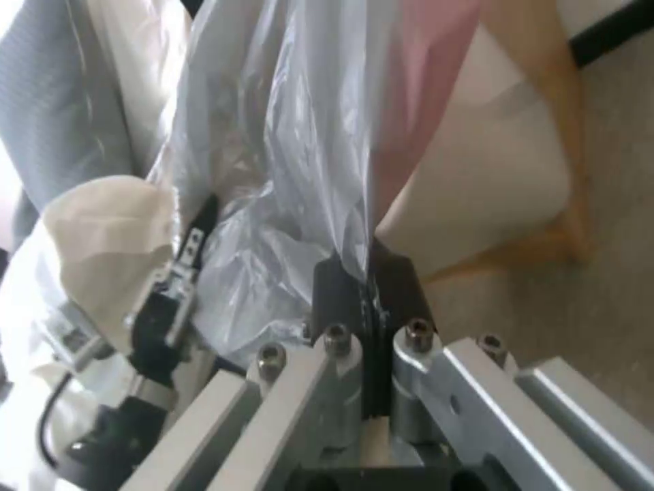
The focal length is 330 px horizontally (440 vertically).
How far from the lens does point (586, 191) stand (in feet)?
1.781

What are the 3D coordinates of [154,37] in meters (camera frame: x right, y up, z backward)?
(-0.346, 0.311, -0.656)

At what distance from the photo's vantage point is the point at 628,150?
0.518 meters

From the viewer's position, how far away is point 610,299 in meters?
0.465

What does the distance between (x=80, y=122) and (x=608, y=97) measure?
0.937 metres

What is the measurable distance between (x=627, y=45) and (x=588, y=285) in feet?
1.160

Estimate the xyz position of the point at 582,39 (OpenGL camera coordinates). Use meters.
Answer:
(0.472, 0.285, -0.607)

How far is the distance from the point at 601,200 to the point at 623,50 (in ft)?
0.773

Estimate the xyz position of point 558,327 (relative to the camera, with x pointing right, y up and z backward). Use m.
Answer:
(0.354, -0.095, -0.503)

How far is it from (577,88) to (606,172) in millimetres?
154

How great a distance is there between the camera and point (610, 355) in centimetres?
44.6

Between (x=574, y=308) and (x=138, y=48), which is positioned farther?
(x=138, y=48)

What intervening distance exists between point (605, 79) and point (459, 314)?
0.412 m

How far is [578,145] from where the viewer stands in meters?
0.555

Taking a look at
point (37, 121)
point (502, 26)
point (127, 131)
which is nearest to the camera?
point (502, 26)

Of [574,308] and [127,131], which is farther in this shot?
[127,131]

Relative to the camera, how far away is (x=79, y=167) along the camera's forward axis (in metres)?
0.590

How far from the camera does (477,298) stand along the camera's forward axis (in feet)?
2.027

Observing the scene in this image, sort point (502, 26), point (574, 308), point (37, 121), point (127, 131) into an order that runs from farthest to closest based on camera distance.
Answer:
point (127, 131)
point (37, 121)
point (574, 308)
point (502, 26)

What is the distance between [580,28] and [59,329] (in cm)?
85.3

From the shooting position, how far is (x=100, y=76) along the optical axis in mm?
632

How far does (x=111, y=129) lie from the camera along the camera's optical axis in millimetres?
640

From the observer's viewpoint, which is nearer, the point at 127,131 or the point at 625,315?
the point at 625,315
